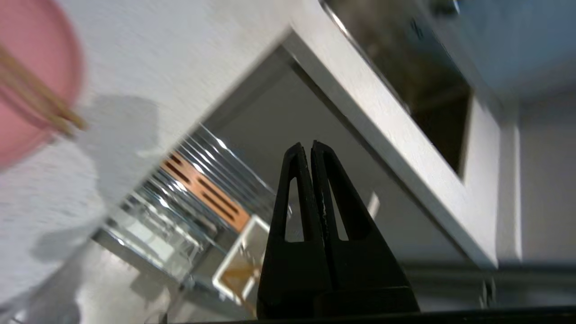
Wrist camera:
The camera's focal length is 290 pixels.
Please compute the straight-line distance between pixel (395, 82) and pixel (441, 240). (Unit: mm) Format: JSON
=> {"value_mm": 568}
What depth does the camera see pixel (45, 263) at (mm)? Format: JSON
=> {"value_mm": 230}
Say the depth of pixel (395, 82). (Unit: mm) Format: JSON
=> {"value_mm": 1012}
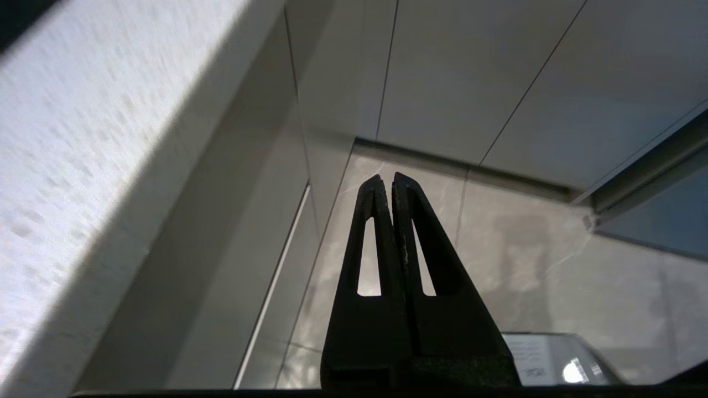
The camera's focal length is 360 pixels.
Please compute the straight-line distance between pixel (317, 68) and pixel (564, 110). (Unit: mm) Format: JSON
=> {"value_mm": 626}
What depth does the camera see pixel (495, 278) at (mm)? Format: JSON
=> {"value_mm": 1010}
Say the depth of pixel (306, 316). (Unit: mm) Format: JSON
=> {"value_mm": 947}
